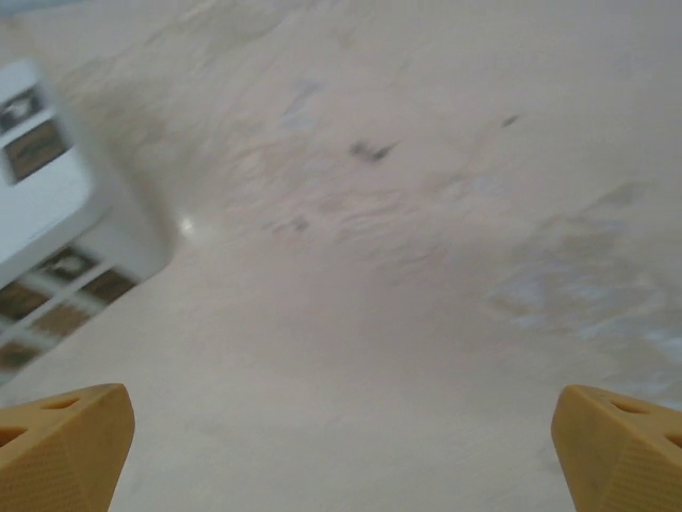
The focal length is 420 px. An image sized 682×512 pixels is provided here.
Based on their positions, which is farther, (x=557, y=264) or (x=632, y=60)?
(x=632, y=60)

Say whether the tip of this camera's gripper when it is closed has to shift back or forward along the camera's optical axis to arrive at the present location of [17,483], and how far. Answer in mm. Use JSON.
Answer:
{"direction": "back", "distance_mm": 29}

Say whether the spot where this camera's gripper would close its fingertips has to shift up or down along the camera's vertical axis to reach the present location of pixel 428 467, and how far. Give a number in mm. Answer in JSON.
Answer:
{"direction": "down", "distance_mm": 73}

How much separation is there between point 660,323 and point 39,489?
0.856 ft

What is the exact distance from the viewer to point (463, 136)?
0.969 ft

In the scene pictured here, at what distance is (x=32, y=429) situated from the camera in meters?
0.072

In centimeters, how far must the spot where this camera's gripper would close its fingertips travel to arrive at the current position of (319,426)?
14.9

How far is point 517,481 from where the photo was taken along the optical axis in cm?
19.8

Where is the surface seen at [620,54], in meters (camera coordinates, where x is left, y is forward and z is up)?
(-0.202, 0.297, 0.142)

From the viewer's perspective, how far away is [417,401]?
22.4cm

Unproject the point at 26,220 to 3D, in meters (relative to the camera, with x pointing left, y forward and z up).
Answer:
(0.172, 0.229, 0.018)

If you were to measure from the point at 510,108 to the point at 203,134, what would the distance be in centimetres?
24.4

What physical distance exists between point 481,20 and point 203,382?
1.141ft

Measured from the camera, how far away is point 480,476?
0.203 meters

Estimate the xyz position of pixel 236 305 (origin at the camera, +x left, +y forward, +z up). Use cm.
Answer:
(6.7, 27.4, -3.4)

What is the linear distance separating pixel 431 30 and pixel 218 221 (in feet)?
0.778

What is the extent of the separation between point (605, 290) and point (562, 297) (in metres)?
0.023

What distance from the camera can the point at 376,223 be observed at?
0.279m

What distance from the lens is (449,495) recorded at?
0.662ft

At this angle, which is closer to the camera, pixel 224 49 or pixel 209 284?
pixel 209 284

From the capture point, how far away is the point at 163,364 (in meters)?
0.266

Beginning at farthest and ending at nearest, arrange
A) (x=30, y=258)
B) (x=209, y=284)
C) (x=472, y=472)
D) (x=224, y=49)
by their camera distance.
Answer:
1. (x=224, y=49)
2. (x=209, y=284)
3. (x=30, y=258)
4. (x=472, y=472)

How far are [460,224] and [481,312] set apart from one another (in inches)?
2.29

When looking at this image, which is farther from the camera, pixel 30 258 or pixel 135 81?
pixel 135 81

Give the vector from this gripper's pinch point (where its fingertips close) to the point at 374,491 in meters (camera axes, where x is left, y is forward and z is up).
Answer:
(-0.017, 0.116, -0.085)

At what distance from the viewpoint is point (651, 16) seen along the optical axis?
307 mm

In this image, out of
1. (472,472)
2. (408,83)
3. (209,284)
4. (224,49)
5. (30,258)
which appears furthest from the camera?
(224,49)
